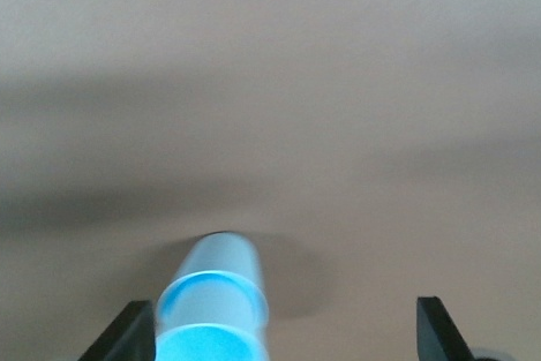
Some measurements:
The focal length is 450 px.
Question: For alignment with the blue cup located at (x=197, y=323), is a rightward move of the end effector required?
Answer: Nope.

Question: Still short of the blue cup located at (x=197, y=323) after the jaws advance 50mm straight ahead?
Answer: Yep.

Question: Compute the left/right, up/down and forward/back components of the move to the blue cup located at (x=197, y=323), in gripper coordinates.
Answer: 63mm to the left / 66mm down / 107mm forward.

